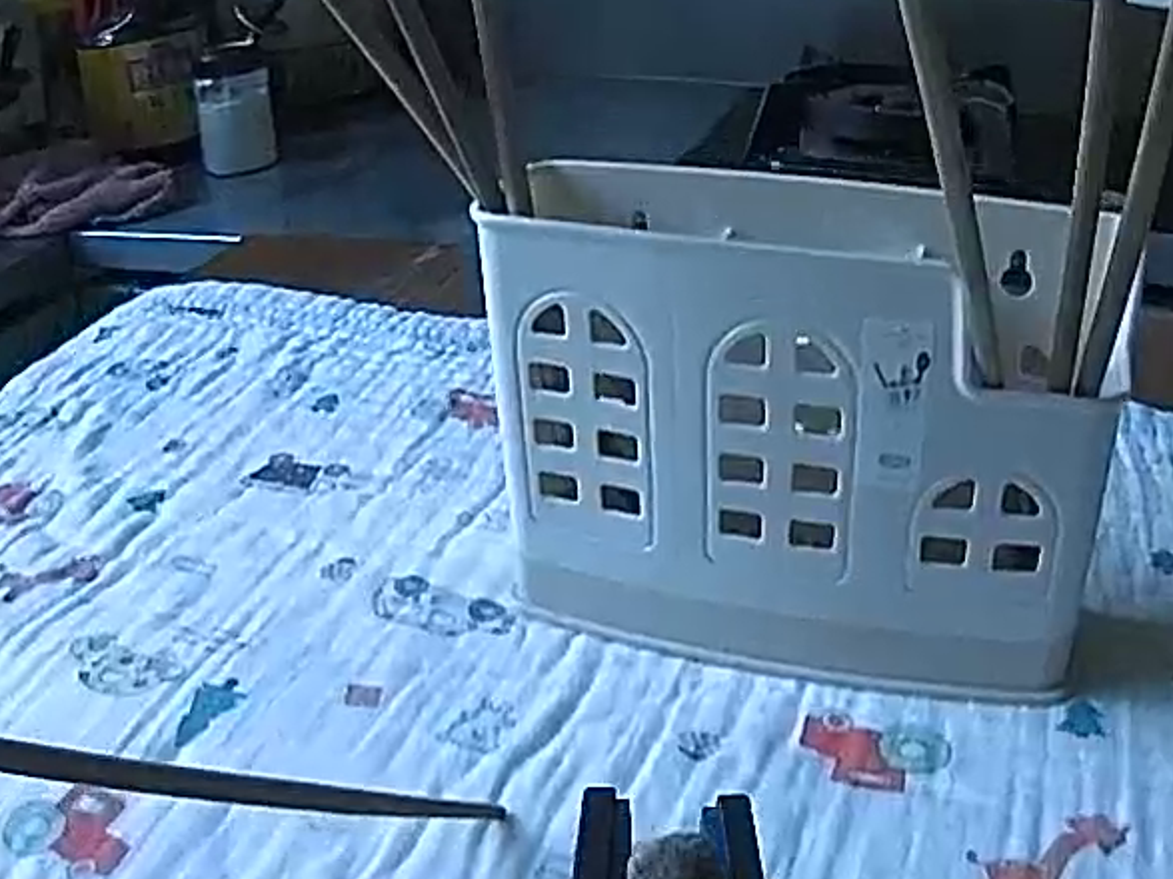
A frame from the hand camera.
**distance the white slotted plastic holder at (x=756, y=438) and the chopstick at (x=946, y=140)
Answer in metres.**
Estimated: 0.116 meters.

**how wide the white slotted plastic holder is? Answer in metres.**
My estimate is 0.186 meters.

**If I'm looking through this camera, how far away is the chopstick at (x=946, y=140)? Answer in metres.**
0.262 meters.

